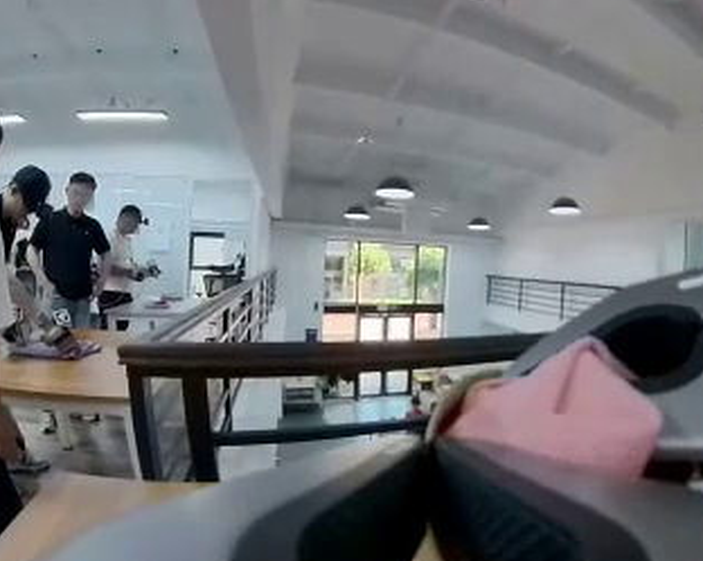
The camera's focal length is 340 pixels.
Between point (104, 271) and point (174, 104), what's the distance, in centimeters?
348.2 centimeters

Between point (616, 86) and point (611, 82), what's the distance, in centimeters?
12.0 centimeters

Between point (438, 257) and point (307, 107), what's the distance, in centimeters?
450.0 centimeters

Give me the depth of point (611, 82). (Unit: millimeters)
3410 millimeters

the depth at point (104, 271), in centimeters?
271.4 centimeters

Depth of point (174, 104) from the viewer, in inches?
192.0 inches

